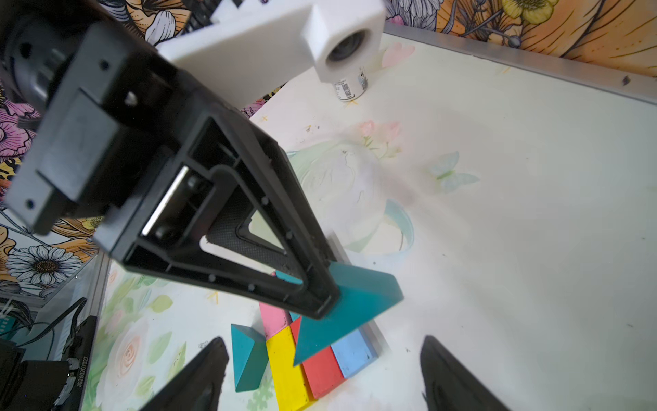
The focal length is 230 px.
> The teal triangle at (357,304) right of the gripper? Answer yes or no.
Yes
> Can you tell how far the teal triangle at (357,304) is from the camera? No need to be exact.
10 centimeters
